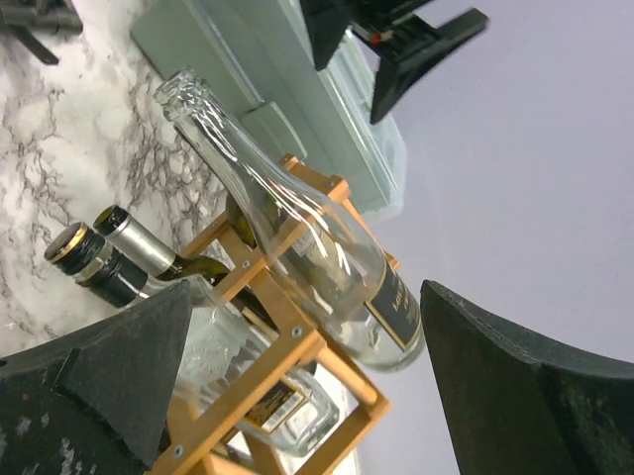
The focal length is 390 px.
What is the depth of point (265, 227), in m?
0.27
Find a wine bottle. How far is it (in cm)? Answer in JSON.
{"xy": [115, 223], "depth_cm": 31.8}
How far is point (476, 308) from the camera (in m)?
0.11
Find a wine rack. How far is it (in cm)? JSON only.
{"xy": [300, 343], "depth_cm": 24.6}
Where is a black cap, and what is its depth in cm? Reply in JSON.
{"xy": [77, 244], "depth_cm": 21.4}
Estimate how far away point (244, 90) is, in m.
0.48
